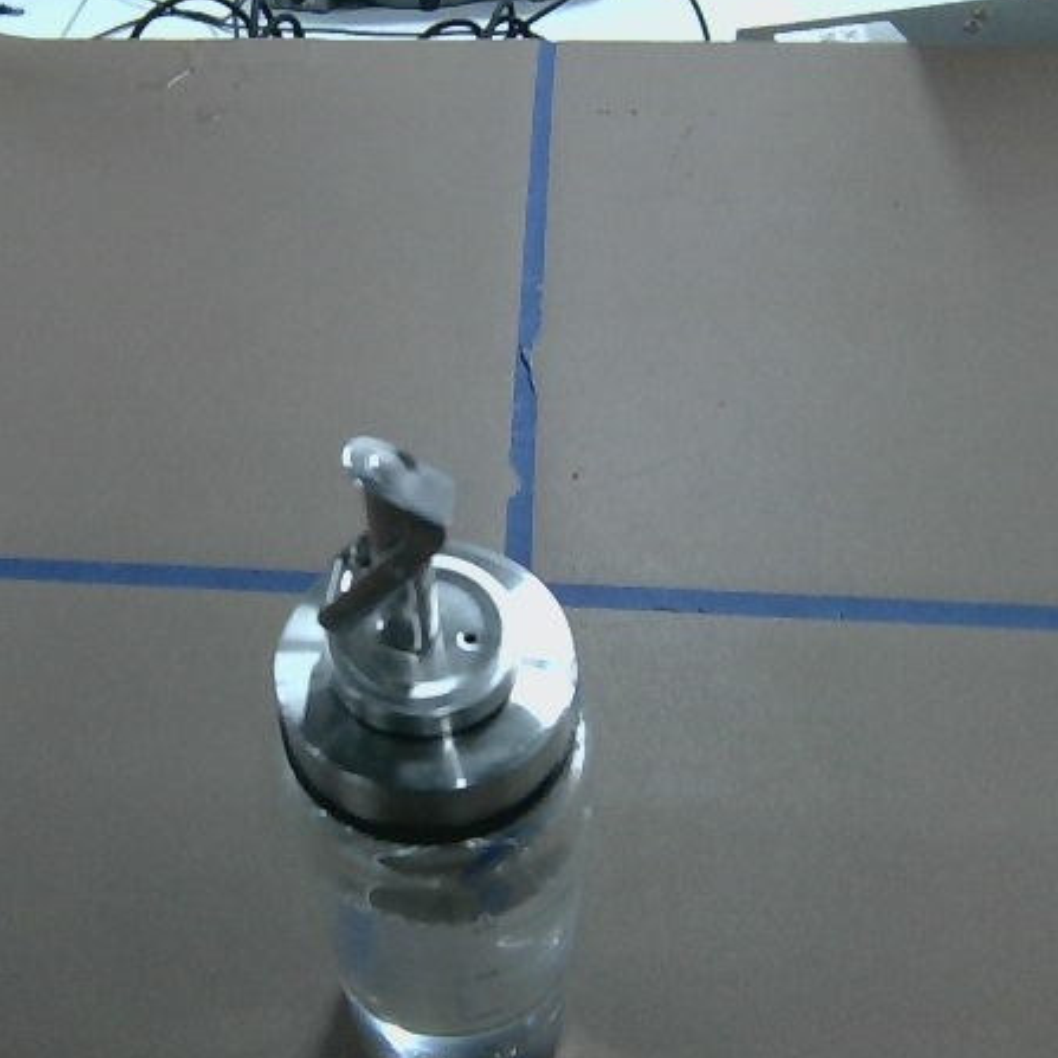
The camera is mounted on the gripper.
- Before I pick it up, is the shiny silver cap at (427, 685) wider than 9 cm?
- Nope
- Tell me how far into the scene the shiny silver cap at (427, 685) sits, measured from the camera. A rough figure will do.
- ~17 cm
